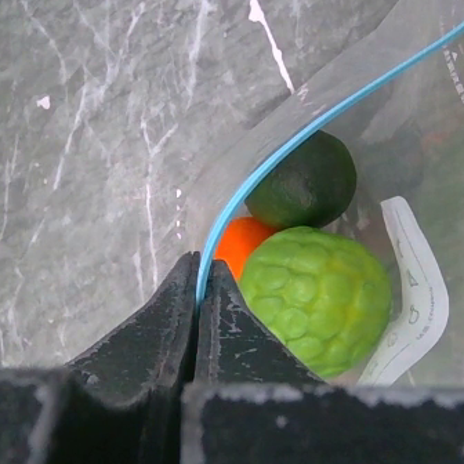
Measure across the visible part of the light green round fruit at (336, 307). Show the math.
True size ~ 6.7 cm
Opposite edges: (268, 239), (375, 346)
Size in the image = sqrt((375 - 268)**2 + (346 - 239)**2) = 151 px
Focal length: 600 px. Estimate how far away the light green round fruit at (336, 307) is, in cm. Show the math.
Depth = focal length * true size / size in the image = 600 * 6.7 / 151 = 26.6 cm
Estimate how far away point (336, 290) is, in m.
0.255
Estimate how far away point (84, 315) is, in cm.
43.2
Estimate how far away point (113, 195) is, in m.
0.434
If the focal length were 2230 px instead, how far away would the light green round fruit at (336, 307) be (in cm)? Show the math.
Depth = focal length * true size / size in the image = 2230 * 6.7 / 151 = 98.9 cm
